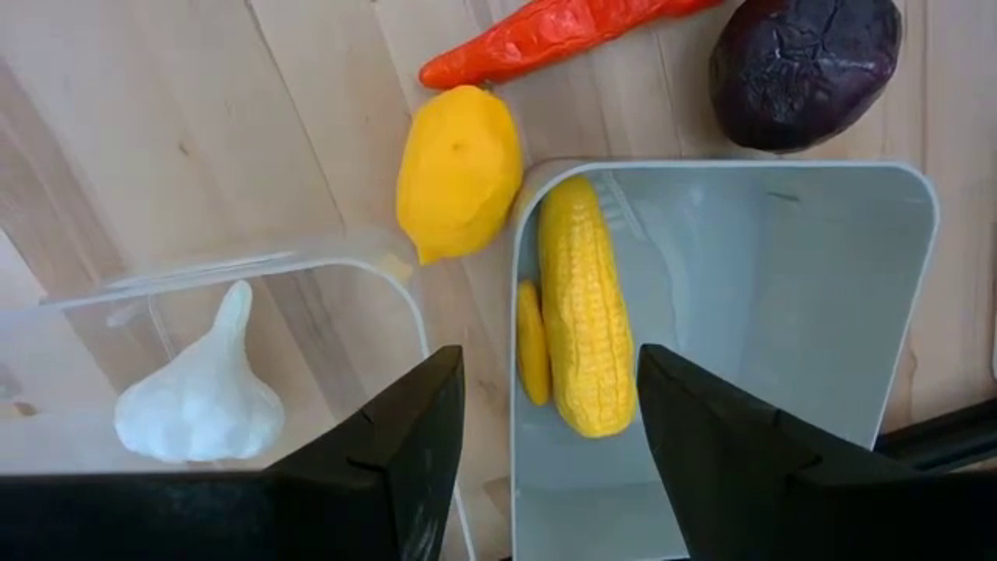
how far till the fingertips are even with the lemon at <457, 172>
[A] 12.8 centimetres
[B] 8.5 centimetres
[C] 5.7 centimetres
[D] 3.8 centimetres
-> [B]
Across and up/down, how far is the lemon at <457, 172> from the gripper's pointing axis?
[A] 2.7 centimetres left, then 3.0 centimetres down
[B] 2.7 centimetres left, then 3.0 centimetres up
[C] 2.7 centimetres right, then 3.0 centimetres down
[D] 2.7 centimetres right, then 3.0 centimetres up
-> [B]
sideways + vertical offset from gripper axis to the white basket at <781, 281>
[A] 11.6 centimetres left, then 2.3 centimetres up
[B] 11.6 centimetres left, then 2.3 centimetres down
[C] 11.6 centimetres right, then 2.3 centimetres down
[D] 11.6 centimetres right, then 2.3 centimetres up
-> [C]
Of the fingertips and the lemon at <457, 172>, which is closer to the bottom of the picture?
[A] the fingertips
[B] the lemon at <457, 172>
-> [A]
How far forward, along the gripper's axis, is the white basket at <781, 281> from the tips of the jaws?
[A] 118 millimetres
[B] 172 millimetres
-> [A]
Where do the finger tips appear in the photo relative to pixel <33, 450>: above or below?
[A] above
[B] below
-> [A]
